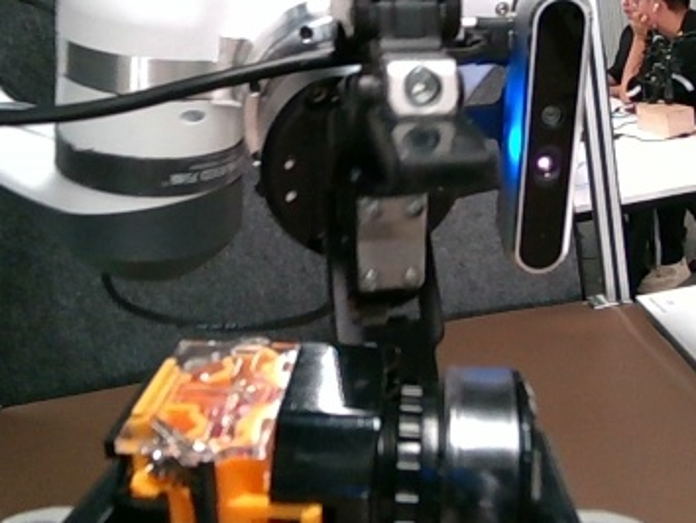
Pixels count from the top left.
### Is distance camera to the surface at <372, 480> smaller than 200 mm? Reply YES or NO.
YES

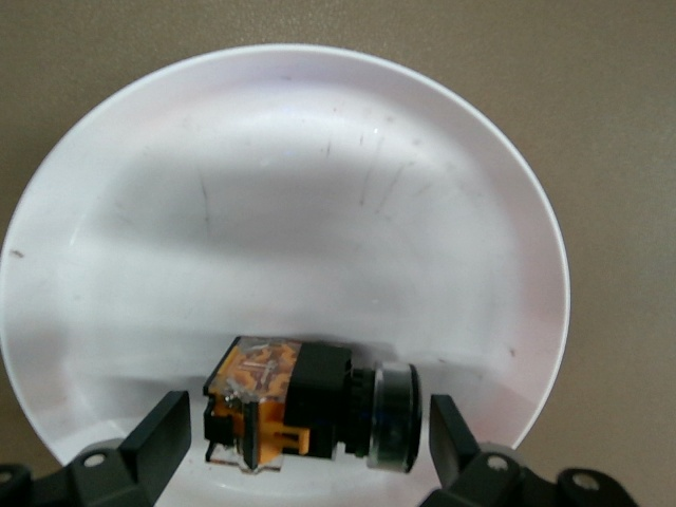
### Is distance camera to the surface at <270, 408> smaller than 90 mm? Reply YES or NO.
NO

